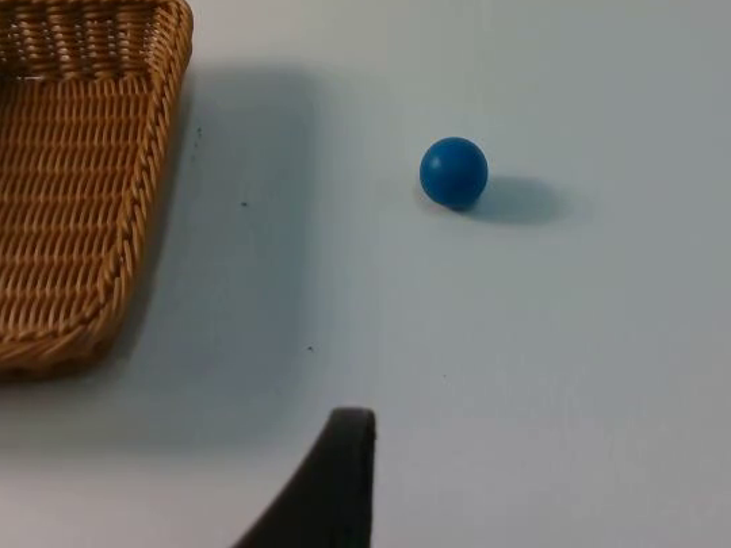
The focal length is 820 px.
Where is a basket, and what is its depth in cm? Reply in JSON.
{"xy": [153, 169], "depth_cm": 48.1}
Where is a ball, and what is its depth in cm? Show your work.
Position in the image: (452, 173)
Opposite edges: (421, 157), (485, 186)
Size in the image = sqrt((485 - 421)^2 + (186 - 157)^2) = 70 px
True size: about 4.3 cm
Depth = focal length * true size / size in the image = 820 * 4.3 / 70 = 50.4 cm
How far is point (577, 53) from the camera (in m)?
0.622
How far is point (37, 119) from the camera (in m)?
0.556
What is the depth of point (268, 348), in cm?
45.1
